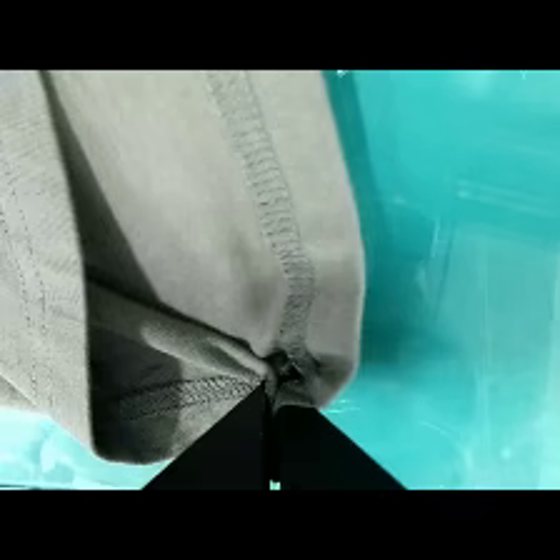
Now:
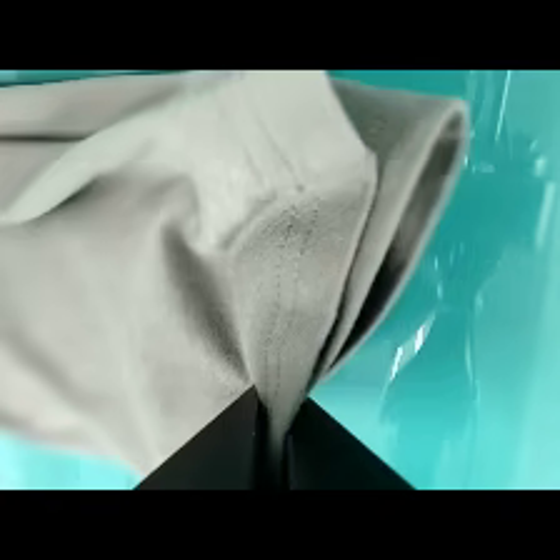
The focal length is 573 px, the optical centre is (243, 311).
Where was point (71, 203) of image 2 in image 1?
out of view
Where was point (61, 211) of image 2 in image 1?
out of view
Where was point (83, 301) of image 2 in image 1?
out of view
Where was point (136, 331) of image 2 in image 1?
out of view
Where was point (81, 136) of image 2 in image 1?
out of view
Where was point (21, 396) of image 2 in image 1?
out of view
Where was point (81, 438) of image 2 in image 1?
out of view
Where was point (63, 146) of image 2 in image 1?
out of view
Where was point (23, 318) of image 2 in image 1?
out of view
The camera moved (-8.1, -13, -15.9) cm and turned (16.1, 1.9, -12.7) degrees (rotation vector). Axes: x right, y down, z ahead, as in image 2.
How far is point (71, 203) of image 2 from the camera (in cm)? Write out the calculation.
Same point in image 1: out of view, so can't triangulate
Depth by eye ≈ 21.1 cm
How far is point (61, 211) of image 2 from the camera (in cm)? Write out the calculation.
Same point in image 1: out of view, so can't triangulate
Depth by eye ≈ 21.3 cm
